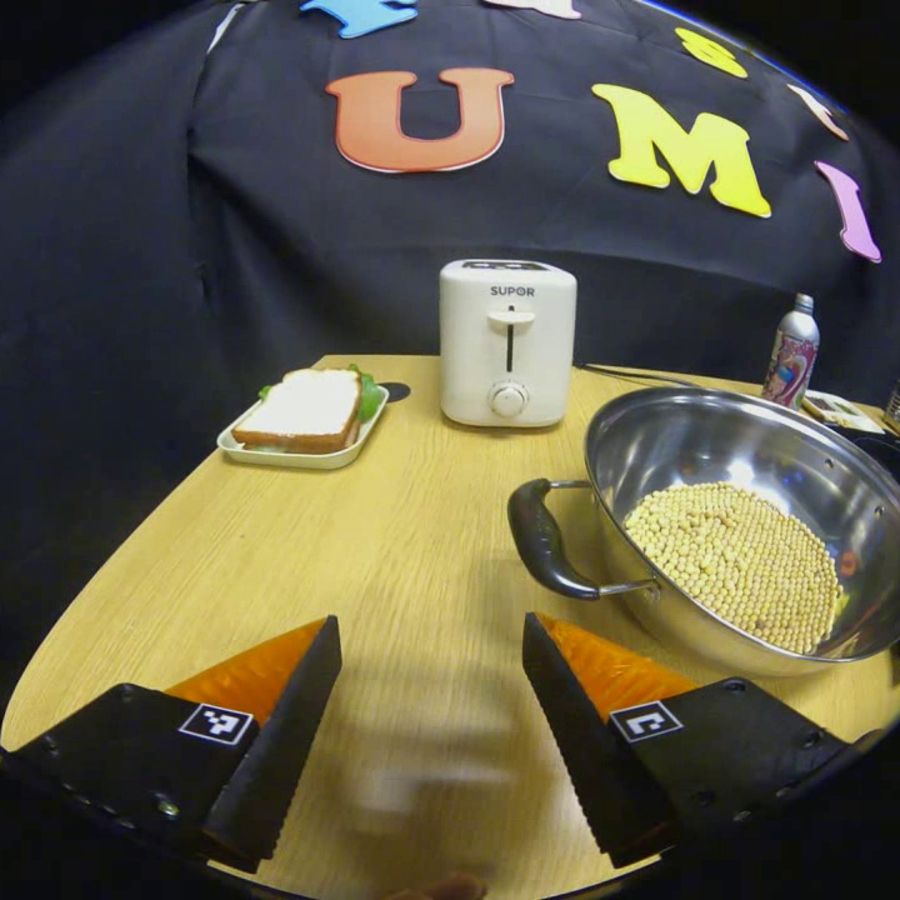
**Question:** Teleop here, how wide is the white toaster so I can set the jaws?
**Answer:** Somewhere near 0.11 m.

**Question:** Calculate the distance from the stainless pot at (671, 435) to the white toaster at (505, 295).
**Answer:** My estimate is 0.18 m.

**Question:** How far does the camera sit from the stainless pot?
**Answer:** It's roughly 0.27 m from the lens.

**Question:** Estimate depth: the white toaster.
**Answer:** That's 0.29 m.

